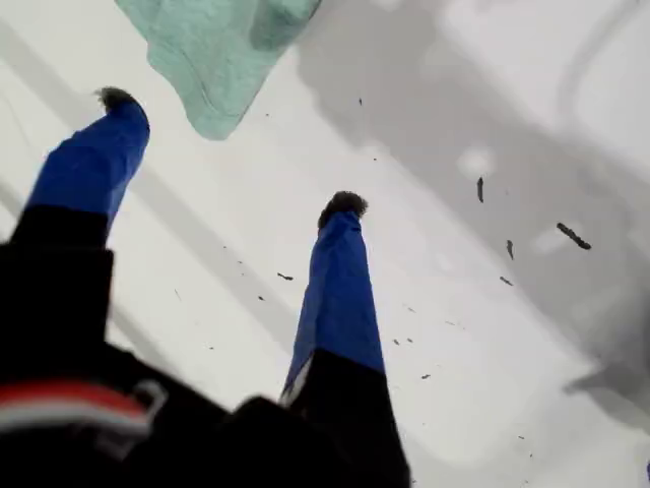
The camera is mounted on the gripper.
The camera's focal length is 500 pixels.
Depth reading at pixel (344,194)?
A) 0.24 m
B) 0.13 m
A
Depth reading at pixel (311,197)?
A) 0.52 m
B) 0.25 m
B
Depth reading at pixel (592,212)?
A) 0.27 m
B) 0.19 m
B
